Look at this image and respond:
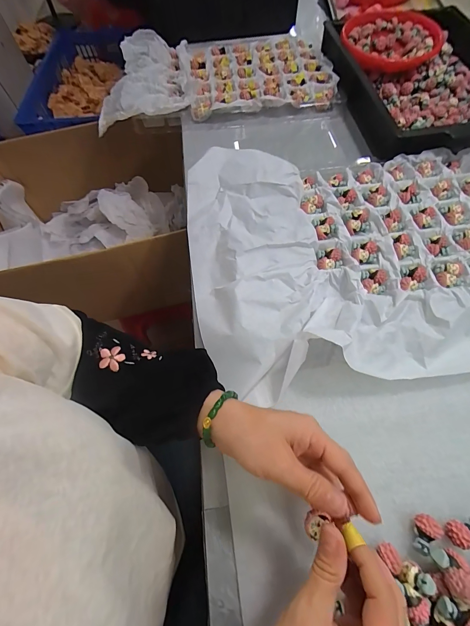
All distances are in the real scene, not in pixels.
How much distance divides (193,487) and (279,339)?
0.30m

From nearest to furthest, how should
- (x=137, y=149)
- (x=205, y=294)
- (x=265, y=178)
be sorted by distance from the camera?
(x=205, y=294), (x=265, y=178), (x=137, y=149)

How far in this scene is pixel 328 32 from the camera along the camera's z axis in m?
0.61

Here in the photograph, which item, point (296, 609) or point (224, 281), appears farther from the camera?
point (224, 281)

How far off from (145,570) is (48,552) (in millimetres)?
118

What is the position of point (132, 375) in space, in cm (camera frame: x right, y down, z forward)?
(-9.5, 5.8, 27.1)

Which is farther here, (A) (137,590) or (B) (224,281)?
(B) (224,281)

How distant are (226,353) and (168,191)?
2.209 ft

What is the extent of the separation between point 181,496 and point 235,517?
211mm

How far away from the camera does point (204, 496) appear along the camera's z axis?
0.929 feet

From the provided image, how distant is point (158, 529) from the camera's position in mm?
262

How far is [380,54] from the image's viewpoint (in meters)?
0.55

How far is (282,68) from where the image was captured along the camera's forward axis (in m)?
0.59

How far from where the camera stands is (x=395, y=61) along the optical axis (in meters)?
0.53

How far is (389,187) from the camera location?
422 mm

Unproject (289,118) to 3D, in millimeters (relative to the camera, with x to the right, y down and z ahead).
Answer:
(103, -367, 551)

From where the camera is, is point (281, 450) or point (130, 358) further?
point (130, 358)

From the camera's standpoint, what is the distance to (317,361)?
1.099ft

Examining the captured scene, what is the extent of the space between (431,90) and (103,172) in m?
0.73

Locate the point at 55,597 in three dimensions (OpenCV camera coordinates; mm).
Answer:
(-99, 157, 161)

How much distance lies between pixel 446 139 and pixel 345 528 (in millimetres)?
520

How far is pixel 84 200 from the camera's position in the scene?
2.326 feet

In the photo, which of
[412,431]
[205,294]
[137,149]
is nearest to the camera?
[412,431]
